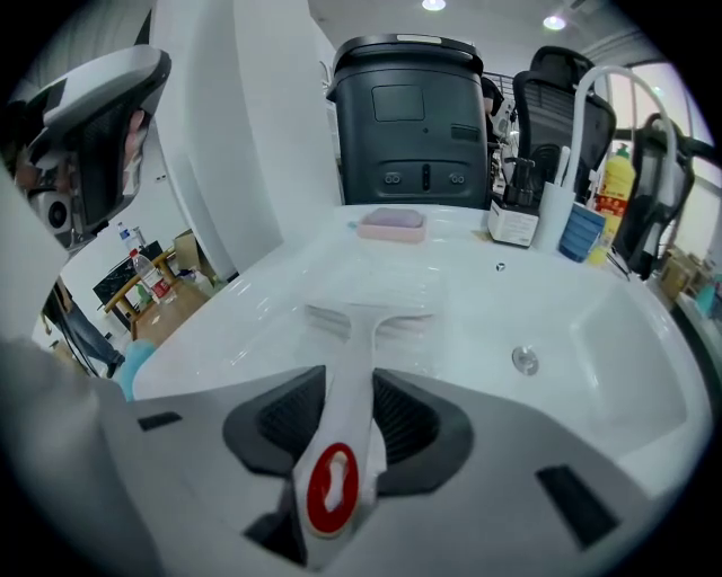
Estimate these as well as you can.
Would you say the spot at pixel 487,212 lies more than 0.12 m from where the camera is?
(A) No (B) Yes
B

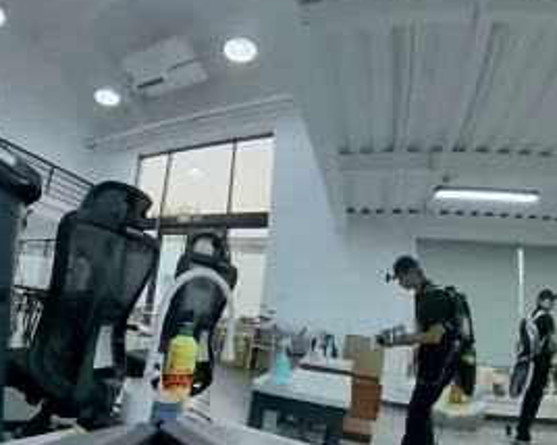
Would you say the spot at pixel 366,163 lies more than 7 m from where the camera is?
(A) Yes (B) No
B

